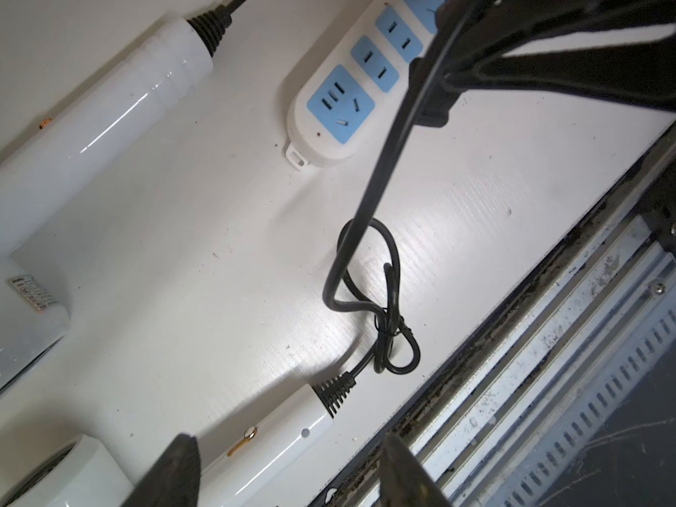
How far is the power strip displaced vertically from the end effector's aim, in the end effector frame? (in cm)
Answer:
8.0 centimeters up
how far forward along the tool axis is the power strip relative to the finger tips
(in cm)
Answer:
16.9 centimeters
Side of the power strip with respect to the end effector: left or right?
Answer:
Right
